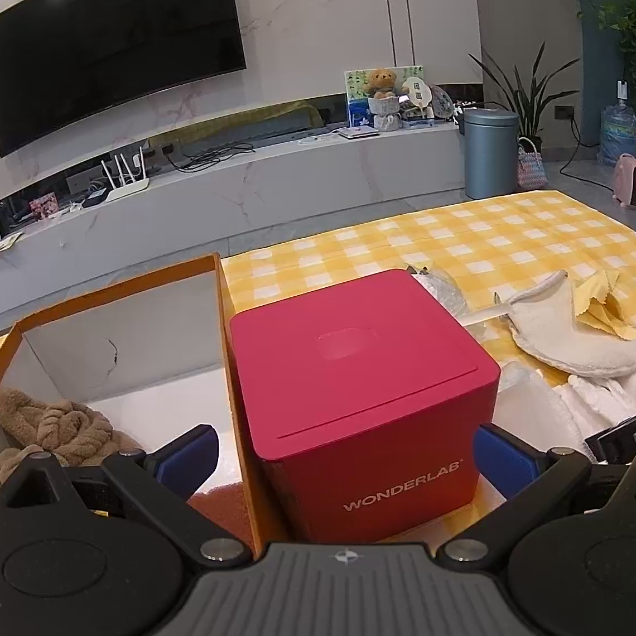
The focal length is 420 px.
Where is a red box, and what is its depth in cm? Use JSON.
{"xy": [366, 396], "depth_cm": 18.3}
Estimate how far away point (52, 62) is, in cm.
112.2
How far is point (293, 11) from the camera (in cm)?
139.2
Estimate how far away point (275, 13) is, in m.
1.377
